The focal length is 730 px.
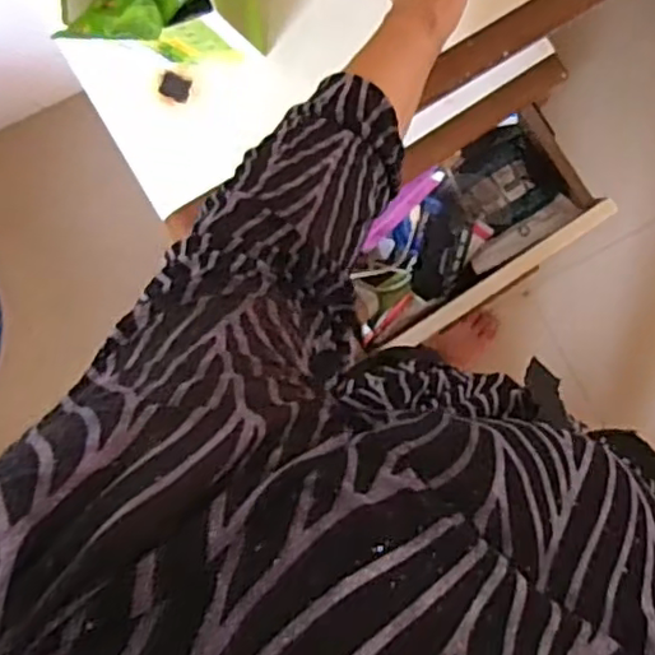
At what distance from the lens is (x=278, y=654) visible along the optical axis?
7.00 inches

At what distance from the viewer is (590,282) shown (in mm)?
1276

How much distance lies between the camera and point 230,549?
0.181m

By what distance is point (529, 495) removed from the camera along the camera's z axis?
247 millimetres

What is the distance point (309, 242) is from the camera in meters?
0.395

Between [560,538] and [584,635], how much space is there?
3.3 centimetres

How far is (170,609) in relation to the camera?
0.170m

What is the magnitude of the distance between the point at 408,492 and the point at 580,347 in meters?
1.161

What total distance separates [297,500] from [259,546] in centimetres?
1.7

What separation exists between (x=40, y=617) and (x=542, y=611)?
0.122 metres

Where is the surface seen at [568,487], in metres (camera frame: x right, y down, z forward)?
(0.086, 0.054, 0.260)

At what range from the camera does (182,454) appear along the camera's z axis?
20.9 cm

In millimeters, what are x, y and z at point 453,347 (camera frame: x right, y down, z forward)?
(227, 29, 1296)

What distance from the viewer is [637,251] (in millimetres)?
1251

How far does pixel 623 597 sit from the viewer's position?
0.805 feet

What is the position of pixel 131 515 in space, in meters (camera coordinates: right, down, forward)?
(-0.038, 0.037, 0.183)
